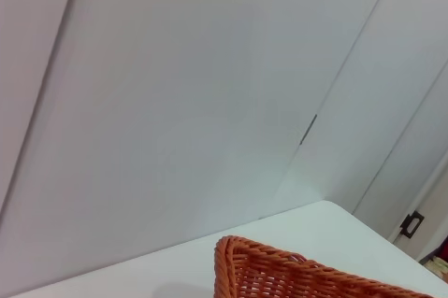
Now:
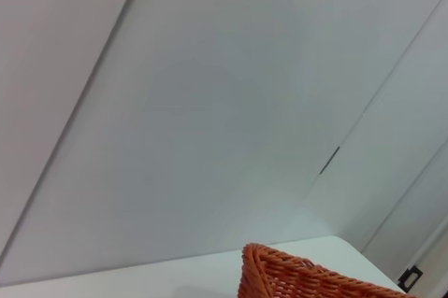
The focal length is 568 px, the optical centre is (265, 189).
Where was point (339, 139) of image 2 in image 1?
[315, 108]
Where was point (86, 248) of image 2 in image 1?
[67, 253]
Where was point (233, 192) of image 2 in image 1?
[212, 177]
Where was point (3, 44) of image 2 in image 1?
out of view
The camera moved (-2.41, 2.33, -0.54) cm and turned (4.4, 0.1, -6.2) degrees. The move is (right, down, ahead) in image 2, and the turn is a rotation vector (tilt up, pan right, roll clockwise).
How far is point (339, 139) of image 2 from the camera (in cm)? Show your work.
Same point in image 1: (315, 108)
Lens distortion: small
With the camera's turn undone = (315, 108) rotated by (-4.4, -0.1, 6.2) degrees = (320, 158)
Disparity in x = 320 − 339 = -19 px
Pixels from centre = 320 − 265 = 55 px
Depth = (focal length × move right − pixels from centre × move ahead) ÷ disparity = (568 × (-2.41) − 55 × (-0.54)) ÷ (-19) = (-1368.88 − (-29.7)) ÷ (-19) = -1339.18 ÷ (-19) = 70.5 cm
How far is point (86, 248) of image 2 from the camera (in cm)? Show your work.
Same point in image 1: (67, 253)
Lens distortion: small
With the camera's turn undone = (67, 253) rotated by (-4.4, -0.1, 6.2) degrees = (56, 275)
Disparity in x = 56 − 86 = -30 px
Pixels from centre = 56 − 265 = -209 px
Depth = (focal length × move right − pixels from centre × move ahead) ÷ disparity = (568 × (-2.41) − (-209) × (-0.54)) ÷ (-30) = (-1368.88 − 112.86) ÷ (-30) = -1481.74 ÷ (-30) = 49.4 cm
